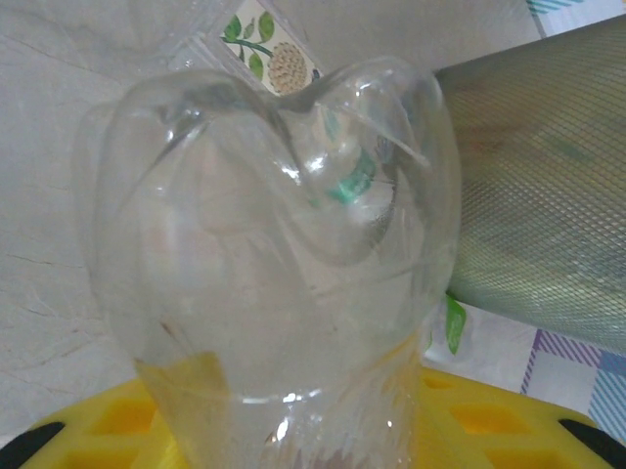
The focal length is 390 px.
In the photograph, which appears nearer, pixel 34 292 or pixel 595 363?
pixel 34 292

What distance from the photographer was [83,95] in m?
0.175

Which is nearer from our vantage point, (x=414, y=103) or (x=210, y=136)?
(x=210, y=136)

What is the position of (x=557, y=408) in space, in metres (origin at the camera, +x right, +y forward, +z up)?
(0.043, 0.066, -0.030)

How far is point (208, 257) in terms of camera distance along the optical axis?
23.0 centimetres

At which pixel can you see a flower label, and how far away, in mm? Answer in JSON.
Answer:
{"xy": [269, 55], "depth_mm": 168}

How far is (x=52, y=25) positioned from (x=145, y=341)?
158 millimetres

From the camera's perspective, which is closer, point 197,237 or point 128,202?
point 128,202

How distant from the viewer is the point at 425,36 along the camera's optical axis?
1.090 ft

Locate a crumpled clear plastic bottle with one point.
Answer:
(284, 234)

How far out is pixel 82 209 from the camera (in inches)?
7.13

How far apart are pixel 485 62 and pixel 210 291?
257 mm

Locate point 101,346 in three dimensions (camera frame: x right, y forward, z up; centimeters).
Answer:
(-10.5, 19.3, -5.6)

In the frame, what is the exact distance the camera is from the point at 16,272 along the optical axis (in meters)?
0.167

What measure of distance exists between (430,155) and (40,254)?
0.244 meters

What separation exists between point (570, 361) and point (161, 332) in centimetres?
68.7

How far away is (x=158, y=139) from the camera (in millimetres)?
201

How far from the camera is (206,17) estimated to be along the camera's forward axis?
0.207 metres

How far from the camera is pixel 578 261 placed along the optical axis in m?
0.211
